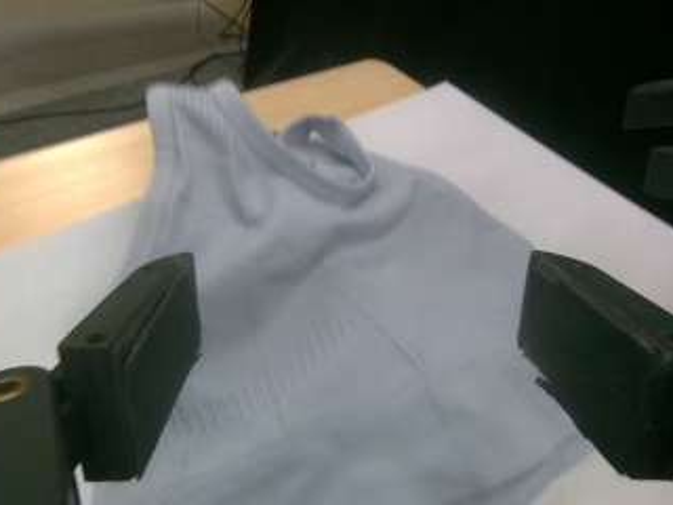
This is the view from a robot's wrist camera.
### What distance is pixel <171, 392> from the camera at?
3.2 inches.

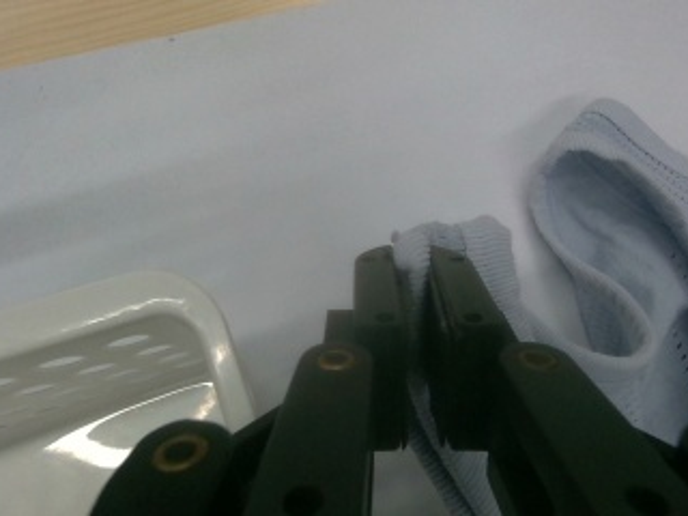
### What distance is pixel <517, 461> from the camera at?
2.6 inches.

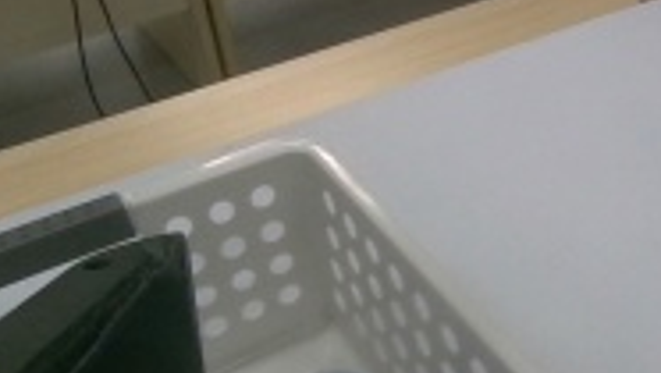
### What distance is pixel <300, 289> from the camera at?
12.0 inches.

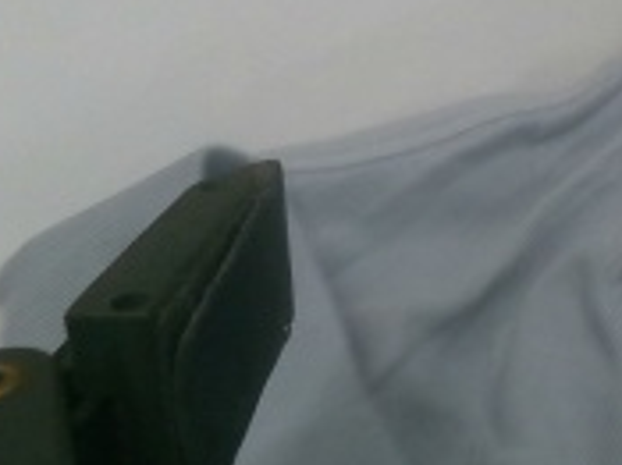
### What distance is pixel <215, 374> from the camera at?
3.1 inches.

